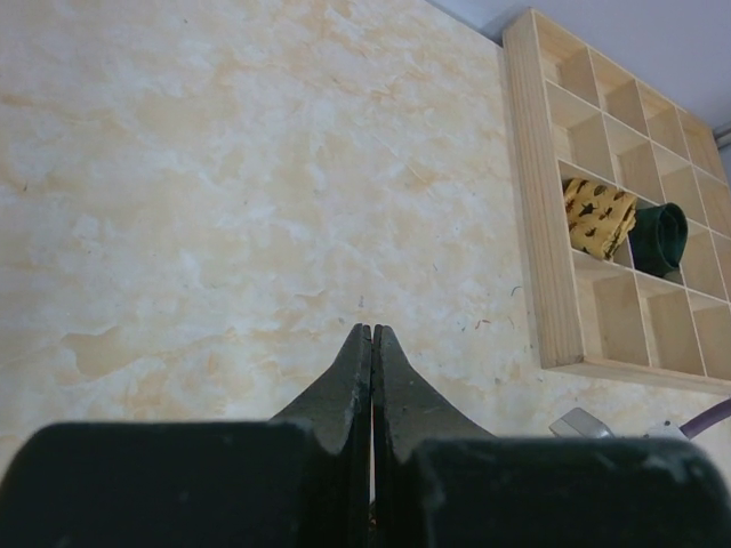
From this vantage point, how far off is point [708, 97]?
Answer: 76.1 centimeters
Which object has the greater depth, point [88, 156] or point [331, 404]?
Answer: point [88, 156]
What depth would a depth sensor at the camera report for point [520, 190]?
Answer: 55.9 centimeters
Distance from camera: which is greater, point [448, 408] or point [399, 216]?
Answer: point [399, 216]
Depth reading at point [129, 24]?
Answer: 36.8 centimeters
